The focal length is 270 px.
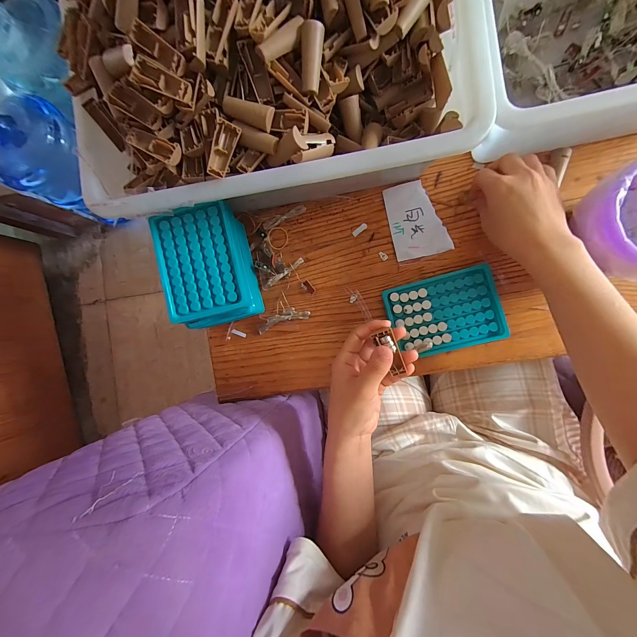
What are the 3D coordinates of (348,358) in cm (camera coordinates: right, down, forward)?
(3.1, 4.1, 27.8)

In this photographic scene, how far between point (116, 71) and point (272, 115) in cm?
14.7

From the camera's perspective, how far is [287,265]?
0.381 meters

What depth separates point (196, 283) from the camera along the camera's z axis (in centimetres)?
32.1

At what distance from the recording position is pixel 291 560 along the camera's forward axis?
10.25 inches

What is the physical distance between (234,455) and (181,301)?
0.184m

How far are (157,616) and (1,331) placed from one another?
3.584 ft

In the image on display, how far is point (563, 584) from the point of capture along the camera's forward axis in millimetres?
202

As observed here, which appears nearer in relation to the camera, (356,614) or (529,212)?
(356,614)

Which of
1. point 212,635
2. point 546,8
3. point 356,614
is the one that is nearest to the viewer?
point 212,635

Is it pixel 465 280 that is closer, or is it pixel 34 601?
pixel 34 601

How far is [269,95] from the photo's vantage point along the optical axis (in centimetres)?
26.5

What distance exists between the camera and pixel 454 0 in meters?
0.242

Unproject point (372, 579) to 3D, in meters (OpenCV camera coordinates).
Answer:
(0.047, 0.224, 0.236)

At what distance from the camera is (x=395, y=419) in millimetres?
399

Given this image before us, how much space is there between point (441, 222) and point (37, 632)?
482mm

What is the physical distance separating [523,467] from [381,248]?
0.321m

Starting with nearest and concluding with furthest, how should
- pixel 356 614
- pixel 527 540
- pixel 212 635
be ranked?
pixel 212 635 → pixel 356 614 → pixel 527 540

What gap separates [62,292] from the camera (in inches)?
39.61

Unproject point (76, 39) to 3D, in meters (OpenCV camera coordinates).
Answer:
(-0.230, -0.265, 0.261)

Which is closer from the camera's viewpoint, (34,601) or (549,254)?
(34,601)

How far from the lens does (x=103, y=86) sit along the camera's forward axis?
0.257 meters

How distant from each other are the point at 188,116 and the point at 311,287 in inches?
8.62
